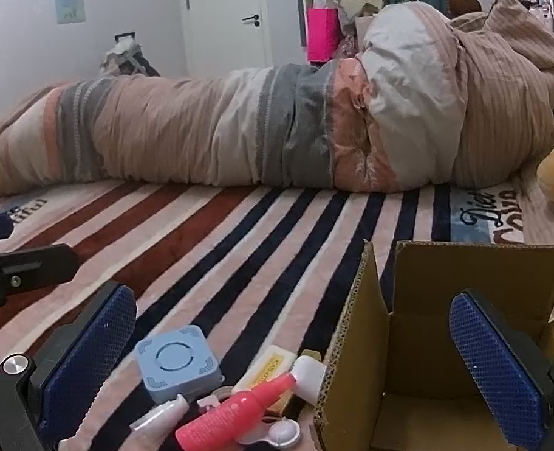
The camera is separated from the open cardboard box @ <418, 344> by twenty-eight centimetres.
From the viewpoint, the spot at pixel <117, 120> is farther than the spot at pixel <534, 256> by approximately fifty-seven centimetres.
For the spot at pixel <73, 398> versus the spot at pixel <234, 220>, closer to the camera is the spot at pixel <73, 398>.
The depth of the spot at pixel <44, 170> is eighty-four centimetres.
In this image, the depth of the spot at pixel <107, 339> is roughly ten centimetres.
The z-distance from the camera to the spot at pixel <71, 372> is eight centimetres.
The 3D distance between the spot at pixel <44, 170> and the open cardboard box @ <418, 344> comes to ninety-five centimetres.
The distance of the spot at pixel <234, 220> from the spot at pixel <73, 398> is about sixty-two centimetres.
